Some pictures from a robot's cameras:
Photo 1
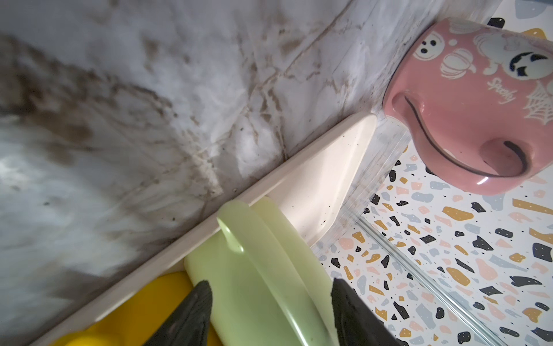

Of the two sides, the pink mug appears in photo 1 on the right.
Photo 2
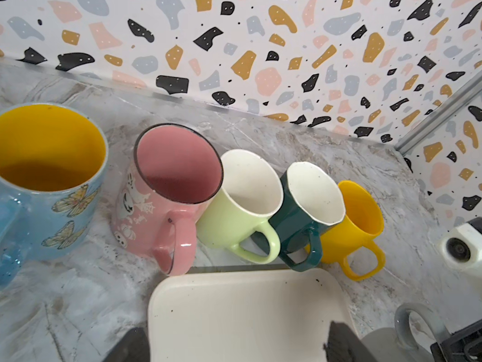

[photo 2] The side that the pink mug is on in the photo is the left.
